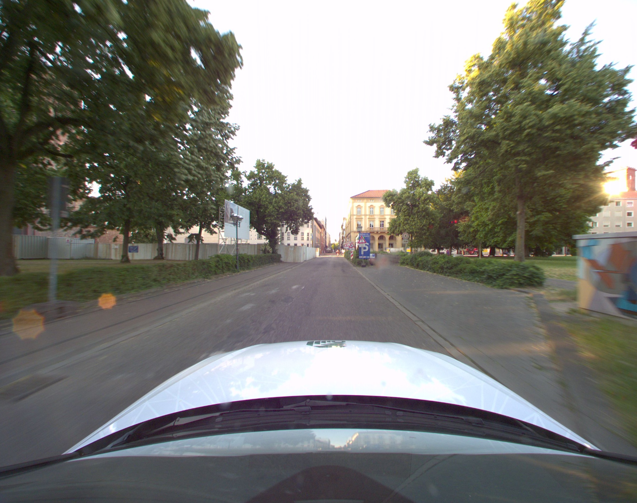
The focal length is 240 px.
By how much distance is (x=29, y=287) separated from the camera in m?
5.21

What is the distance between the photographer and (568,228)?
1838 centimetres

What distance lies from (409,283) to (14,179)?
15.1m

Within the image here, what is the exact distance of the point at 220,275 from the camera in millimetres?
13437

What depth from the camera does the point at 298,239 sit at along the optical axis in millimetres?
66114

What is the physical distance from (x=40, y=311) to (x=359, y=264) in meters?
20.8

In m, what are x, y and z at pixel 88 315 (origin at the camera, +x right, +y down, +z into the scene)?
(-5.33, 1.46, 5.41)

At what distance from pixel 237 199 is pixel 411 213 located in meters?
23.8

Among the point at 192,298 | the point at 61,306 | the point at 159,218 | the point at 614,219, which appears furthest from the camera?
the point at 614,219

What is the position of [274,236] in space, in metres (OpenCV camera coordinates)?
(-5.70, -1.57, 27.93)

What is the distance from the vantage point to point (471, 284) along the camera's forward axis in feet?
33.0

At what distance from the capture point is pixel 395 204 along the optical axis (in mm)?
36844

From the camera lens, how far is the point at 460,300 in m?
7.12

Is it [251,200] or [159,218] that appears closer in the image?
[159,218]

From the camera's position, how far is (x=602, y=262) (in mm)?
4779

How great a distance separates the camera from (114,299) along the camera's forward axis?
700 cm

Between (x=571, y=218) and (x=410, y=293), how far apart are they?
60.1 feet

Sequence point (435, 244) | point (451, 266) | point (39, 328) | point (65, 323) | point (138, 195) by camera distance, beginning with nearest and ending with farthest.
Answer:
point (39, 328) → point (65, 323) → point (451, 266) → point (138, 195) → point (435, 244)

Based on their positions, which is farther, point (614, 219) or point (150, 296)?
point (614, 219)

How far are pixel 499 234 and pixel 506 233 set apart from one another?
109cm

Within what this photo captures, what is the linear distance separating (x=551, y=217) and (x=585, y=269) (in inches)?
724

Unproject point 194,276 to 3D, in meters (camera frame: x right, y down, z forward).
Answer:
(-5.96, 1.20, 11.04)
